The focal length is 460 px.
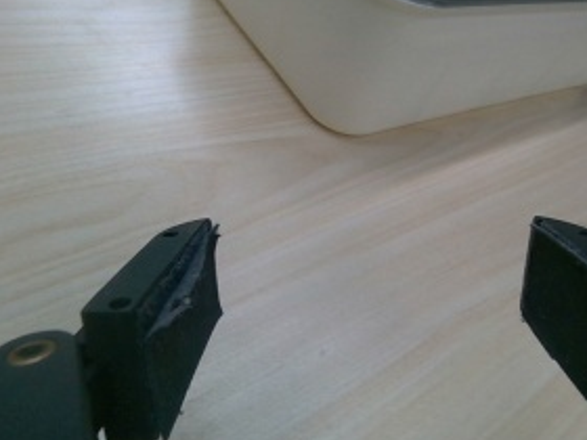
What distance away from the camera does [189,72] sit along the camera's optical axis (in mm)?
236

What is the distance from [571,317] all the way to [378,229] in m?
0.122

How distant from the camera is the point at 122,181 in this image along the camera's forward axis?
185 mm

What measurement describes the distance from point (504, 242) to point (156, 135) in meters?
0.171

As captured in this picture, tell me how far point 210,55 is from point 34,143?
0.104m

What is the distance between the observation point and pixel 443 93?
0.776 feet

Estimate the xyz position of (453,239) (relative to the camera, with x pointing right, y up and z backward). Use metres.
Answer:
(0.076, -0.009, -0.209)

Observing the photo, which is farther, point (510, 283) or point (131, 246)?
point (510, 283)

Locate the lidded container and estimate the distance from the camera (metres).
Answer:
(428,61), 0.204 metres

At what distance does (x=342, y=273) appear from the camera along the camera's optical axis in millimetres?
183

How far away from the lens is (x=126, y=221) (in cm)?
17.5

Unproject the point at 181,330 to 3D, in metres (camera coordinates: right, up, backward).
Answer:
(-0.019, -0.019, -0.081)

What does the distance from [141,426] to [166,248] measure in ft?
0.100

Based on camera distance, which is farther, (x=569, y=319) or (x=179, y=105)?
(x=179, y=105)

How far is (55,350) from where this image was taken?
0.066 metres

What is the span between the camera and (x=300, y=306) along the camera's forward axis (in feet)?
0.556

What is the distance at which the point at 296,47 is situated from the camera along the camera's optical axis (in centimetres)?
22.2

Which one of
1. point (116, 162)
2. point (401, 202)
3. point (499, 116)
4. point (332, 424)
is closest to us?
point (332, 424)
